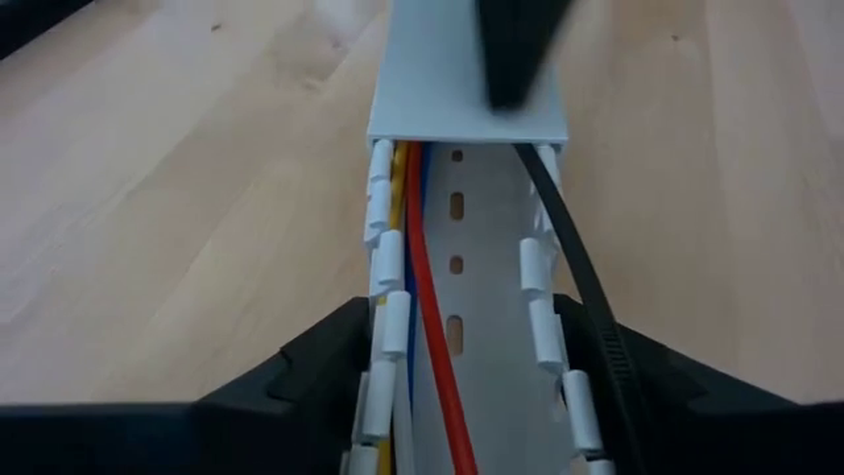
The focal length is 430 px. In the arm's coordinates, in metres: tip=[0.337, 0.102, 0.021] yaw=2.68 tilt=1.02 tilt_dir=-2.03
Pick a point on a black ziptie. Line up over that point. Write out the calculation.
Black ziptie: at (598, 305)
Where the gripper would land: (461, 342)
Error right in the picture: about 0.025 m
Error up in the picture: about -0.011 m (measured in the arm's xy plane; from this camera angle, the point appears above the landing spot)
Picture right, in the arm's axes = (cos(yaw), sin(yaw)) = (cos(2.68), sin(2.68)) = (-0.895, 0.445)
Picture up, in the arm's axes = (-sin(yaw), cos(yaw)) = (-0.445, -0.895)
Move = error right * picture right + error up * picture up = 0.025 * (-0.895, 0.445) + (-0.011) * (-0.445, -0.895) = (-0.017, 0.021) m
Goal = tip + move = (0.337, 0.102) + (-0.017, 0.021) = (0.320, 0.123) m
Length of the move = sqrt((-0.017)^2 + 0.021^2) = 0.027 m
Lined up before the move (within 0.02 m)? 0.027 >= 0.02, so no
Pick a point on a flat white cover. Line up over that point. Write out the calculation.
Flat white cover: at (454, 79)
Where the gripper would land: (461, 342)
Error right in the picture: about 0.000 m
Error up in the picture: about 0.064 m
Picture right, in the arm's axes = (cos(yaw), sin(yaw)) = (cos(2.68), sin(2.68)) = (-0.895, 0.445)
Picture up, in the arm's axes = (-sin(yaw), cos(yaw)) = (-0.445, -0.895)
Move = error right * picture right + error up * picture up = 0.000 * (-0.895, 0.445) + 0.064 * (-0.445, -0.895) = (-0.028, -0.057) m
Goal = tip + move = (0.337, 0.102) + (-0.028, -0.057) = (0.309, 0.045) m
Length of the move = sqrt((-0.028)^2 + (-0.057)^2) = 0.064 m
Lined up before the move (within 0.02 m)? 0.064 >= 0.02, so no
